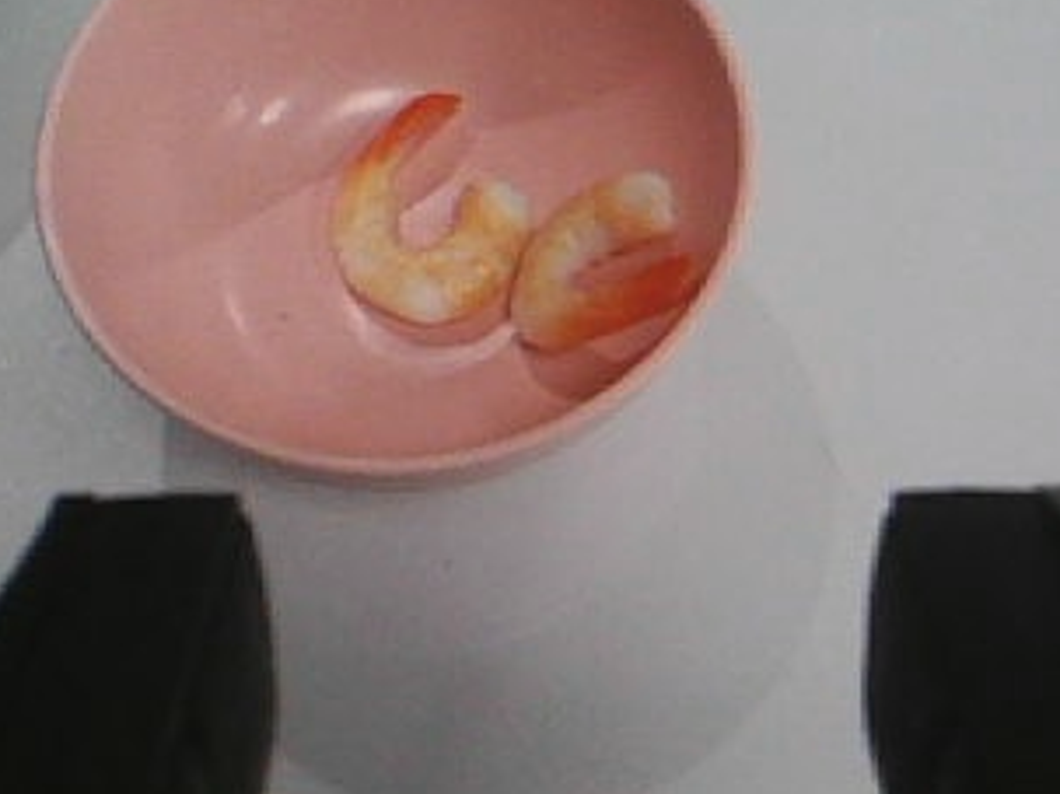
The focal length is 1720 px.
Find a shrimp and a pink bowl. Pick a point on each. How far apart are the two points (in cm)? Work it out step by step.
Shrimp: at (557, 309), depth ~ 35.5 cm
Pink bowl: at (225, 82), depth ~ 36.6 cm
Offset across the image ~ 8.5 cm
Depth offset = 36.6 - 35.5 = 1.1 cm
Straight-line distance = sqrt(offset across the image**2 + depth offset**2) = sqrt(8.5**2 + 1.1**2) = 8.6 cm
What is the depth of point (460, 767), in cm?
32.6
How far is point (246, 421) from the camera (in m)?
0.333
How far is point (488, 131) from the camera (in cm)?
38.2
